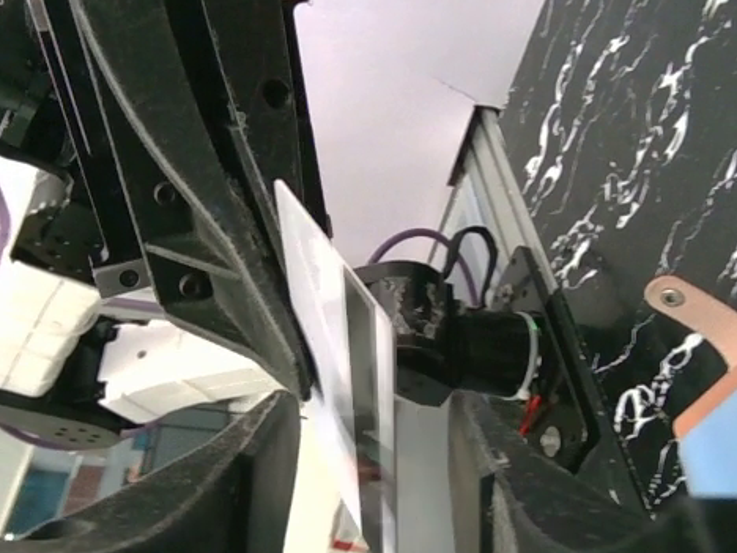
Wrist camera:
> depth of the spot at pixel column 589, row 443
That's 401 mm.
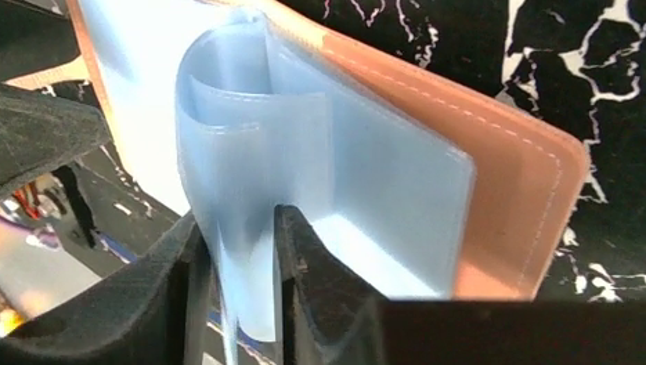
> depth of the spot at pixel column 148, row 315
That's 87 mm.
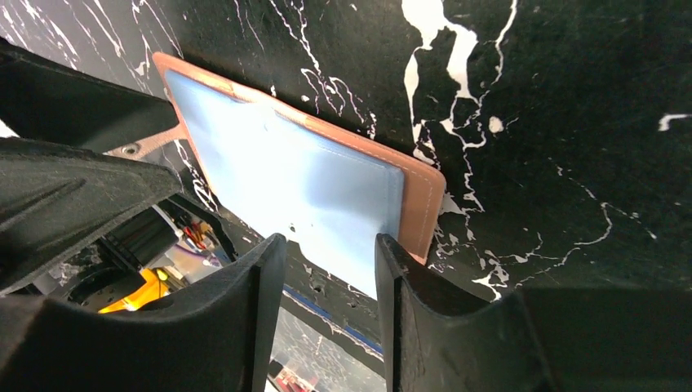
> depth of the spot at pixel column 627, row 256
That's 96 mm.
